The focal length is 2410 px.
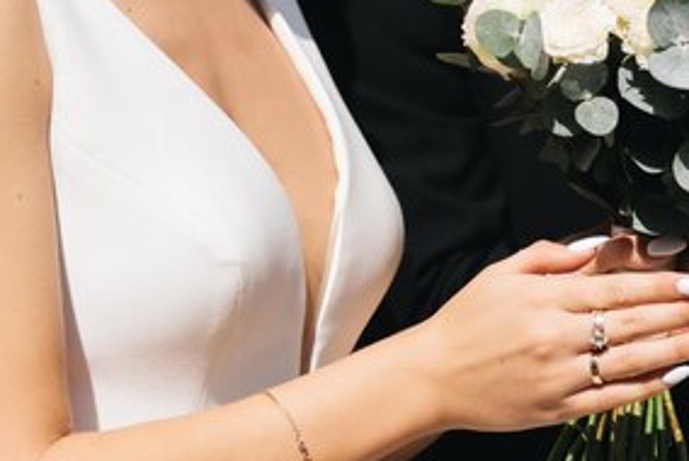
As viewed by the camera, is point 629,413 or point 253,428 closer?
point 253,428

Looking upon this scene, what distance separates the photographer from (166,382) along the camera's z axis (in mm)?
2421

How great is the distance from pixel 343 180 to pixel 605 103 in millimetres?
353

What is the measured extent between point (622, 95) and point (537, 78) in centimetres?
9

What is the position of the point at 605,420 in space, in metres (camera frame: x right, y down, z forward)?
(0.30, 0.22, 2.79)

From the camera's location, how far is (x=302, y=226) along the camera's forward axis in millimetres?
2612

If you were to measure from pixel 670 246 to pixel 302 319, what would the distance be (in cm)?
40

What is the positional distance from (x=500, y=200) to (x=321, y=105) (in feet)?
1.71

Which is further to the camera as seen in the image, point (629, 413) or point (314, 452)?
point (629, 413)

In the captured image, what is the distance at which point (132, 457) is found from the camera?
2292mm

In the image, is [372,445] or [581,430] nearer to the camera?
[372,445]

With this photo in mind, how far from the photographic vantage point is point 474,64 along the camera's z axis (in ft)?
9.03

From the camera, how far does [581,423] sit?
282 cm

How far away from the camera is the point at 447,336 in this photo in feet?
7.79

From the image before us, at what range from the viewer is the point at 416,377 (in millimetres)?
2368

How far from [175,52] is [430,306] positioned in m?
0.70

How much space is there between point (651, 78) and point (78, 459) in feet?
2.27

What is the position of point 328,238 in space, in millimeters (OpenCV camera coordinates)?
(-17, 9, 2639)

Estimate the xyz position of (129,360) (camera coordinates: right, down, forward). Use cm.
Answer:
(-21, 13, 239)

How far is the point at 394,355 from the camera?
2374 mm

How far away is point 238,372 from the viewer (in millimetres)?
2493
